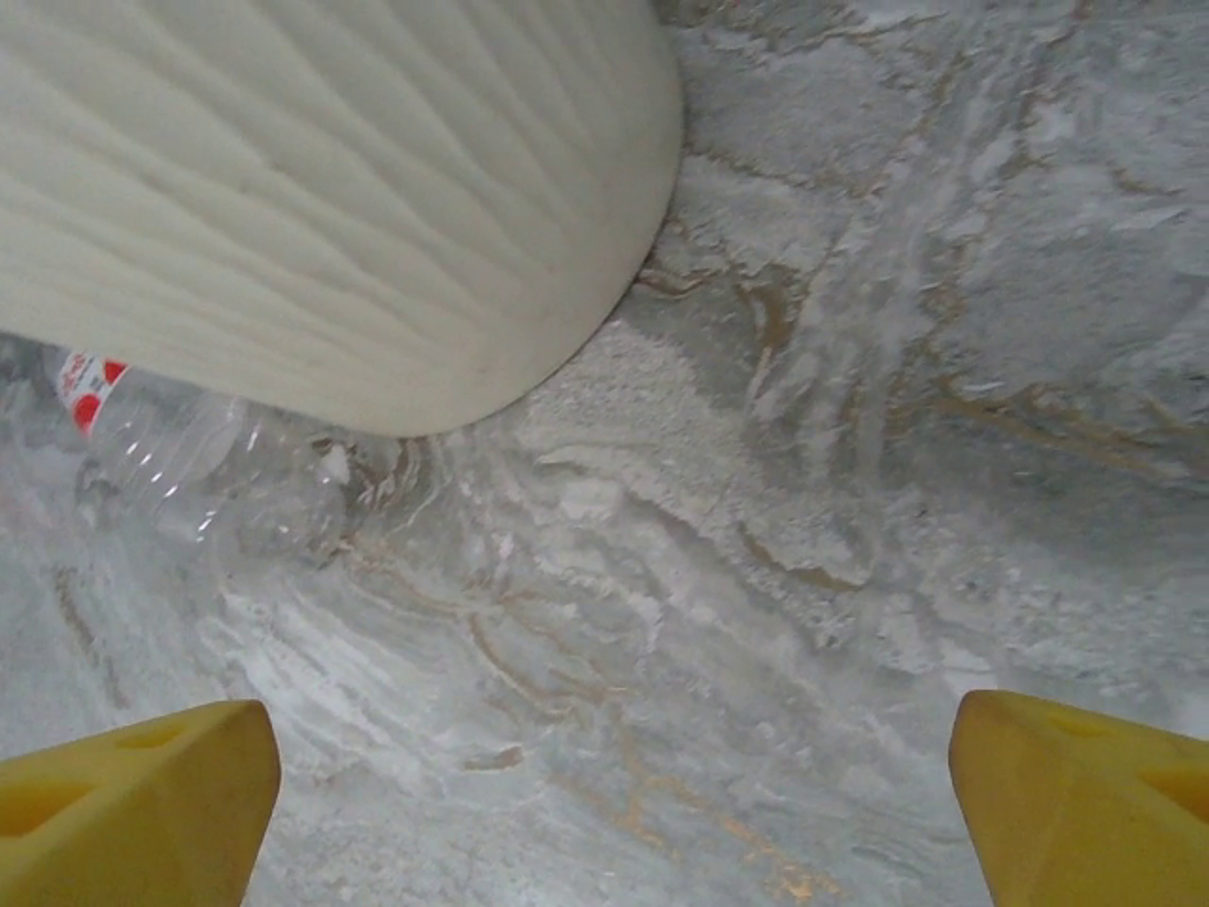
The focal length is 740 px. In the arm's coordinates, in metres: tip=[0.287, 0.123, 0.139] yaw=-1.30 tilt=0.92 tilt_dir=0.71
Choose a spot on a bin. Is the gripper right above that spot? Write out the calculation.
Bin: pixel (323, 189)
Going straight down, the gripper lands at: (843, 729)
Offset right in the picture ≈ -0.074 m
Offset up in the picture ≈ 0.118 m
Picture right, in the arm's axes = (cos(yaw), sin(yaw)) = (cos(-1.30), sin(-1.30)) = (0.267, -0.964)
Picture up, in the arm's axes = (-sin(yaw), cos(yaw)) = (0.964, 0.267)
Move = offset right × picture right + offset up × picture up = -0.074 × (0.267, -0.964) + 0.118 × (0.964, 0.267) = (0.094, 0.103) m
New position = tip + move = (0.287, 0.123) + (0.094, 0.103) = (0.381, 0.226) m
Distance to move = √(0.094² + 0.103²) = 0.139 m
Lined up (within 0.02 m)? 0.139 ≥ 0.02, so no
